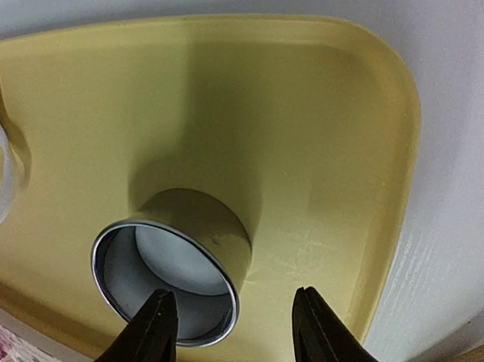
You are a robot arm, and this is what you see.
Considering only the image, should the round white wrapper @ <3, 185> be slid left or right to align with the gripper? Right
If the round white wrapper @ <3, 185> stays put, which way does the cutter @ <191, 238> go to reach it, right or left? Left
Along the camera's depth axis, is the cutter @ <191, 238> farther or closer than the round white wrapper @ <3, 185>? Closer
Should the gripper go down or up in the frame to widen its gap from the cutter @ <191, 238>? Down
